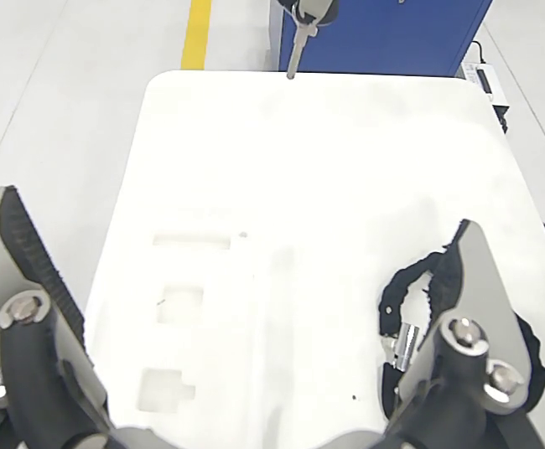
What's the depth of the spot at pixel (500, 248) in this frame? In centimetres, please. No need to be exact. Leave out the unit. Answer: 55
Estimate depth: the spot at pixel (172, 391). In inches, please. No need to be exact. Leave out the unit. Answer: 16
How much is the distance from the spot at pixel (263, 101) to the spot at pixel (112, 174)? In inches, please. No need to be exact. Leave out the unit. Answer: 33
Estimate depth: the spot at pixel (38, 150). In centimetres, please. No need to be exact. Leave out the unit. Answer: 137
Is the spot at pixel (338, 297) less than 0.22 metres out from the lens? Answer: Nope
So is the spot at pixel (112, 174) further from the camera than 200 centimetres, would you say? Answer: Nope
